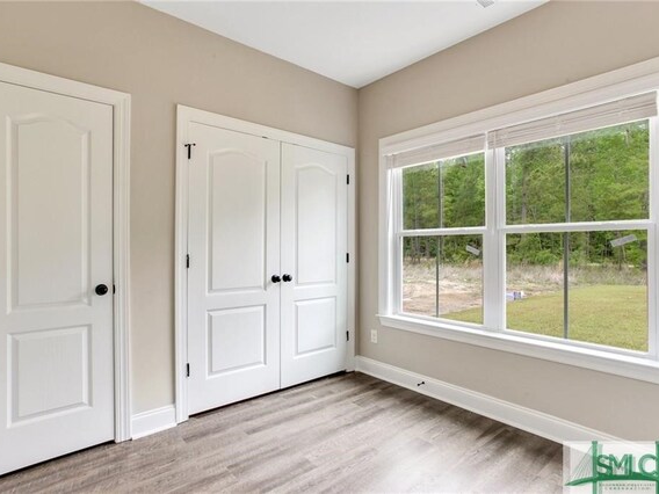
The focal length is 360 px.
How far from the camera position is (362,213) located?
360 centimetres

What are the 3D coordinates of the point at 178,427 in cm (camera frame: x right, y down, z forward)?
(-102, 121, 241)

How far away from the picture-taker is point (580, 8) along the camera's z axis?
224 centimetres

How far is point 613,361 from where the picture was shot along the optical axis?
2.11 m

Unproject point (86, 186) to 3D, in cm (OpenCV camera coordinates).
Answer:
(-145, -36, 212)

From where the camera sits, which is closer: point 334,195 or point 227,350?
point 227,350

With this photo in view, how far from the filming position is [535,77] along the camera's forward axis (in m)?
2.45

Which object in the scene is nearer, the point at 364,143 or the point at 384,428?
the point at 384,428

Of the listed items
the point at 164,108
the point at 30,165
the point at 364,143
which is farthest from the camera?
the point at 364,143

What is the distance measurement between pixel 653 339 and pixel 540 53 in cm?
186

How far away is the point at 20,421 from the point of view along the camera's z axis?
1909 millimetres

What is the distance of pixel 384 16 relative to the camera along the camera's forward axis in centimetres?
248

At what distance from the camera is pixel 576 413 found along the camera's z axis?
2256 millimetres

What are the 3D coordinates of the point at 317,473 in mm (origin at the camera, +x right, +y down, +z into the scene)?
(-68, 1221, 1951)

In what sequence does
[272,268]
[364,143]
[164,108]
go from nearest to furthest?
[164,108], [272,268], [364,143]

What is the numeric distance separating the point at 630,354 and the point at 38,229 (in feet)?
11.2

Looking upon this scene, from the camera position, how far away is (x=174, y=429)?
2.38 m

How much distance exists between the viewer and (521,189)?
260cm

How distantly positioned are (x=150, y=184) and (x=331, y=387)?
218 centimetres

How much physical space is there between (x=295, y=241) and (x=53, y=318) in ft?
5.77

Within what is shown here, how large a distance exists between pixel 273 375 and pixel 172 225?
4.81 ft

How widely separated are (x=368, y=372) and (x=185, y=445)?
1817mm
